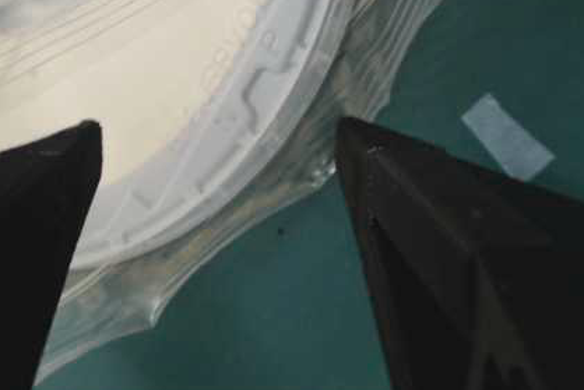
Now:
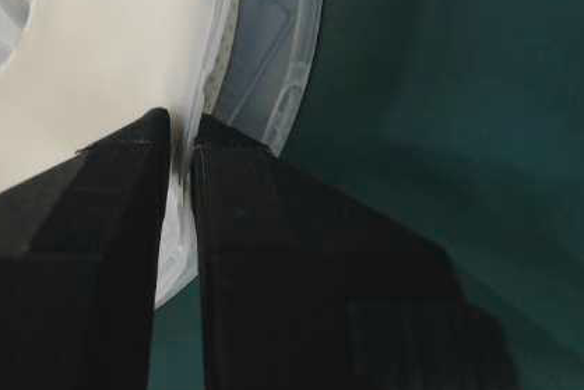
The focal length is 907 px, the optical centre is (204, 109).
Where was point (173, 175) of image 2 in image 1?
moved
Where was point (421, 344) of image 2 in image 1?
on the gripper
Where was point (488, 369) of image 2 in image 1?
on the gripper
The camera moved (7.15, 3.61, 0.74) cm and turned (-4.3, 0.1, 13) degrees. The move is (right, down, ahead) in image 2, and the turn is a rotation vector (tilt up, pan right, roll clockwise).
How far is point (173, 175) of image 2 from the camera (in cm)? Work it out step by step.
Match in image 1: it moved, so can't triangulate
Estimated depth ≈ 14.3 cm
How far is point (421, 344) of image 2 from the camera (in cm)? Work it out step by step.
Match in image 1: it moves with the camera, so can't triangulate
Estimated depth ≈ 7.6 cm
